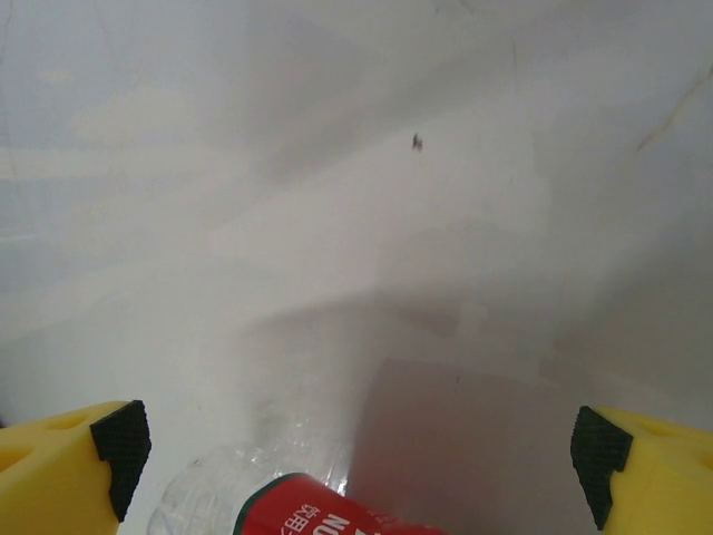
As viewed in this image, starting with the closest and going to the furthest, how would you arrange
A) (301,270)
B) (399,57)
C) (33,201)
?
(399,57)
(301,270)
(33,201)

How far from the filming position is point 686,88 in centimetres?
8.8

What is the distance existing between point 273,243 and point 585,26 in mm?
101

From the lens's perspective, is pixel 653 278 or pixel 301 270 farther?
pixel 301 270

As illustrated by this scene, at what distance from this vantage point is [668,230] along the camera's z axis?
9.4cm

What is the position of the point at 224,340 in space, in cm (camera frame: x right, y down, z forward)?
(-4.8, 2.7, 16.3)

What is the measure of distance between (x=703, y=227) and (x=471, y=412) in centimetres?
7.2

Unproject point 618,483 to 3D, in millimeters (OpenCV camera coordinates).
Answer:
(49, 40, 80)

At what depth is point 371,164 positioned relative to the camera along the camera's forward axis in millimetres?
122

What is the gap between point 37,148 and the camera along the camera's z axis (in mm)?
190

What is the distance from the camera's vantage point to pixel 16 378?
0.25m

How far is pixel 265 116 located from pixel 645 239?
10.7 cm

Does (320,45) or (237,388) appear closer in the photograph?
(320,45)

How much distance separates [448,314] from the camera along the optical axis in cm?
12.1

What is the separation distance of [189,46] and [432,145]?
89mm

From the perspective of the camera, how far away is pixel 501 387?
119 millimetres

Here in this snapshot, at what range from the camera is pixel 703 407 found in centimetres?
9.8

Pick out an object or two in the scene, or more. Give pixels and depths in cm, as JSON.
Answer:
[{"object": "red-labelled bottle", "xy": [312, 513], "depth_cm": 10.4}]
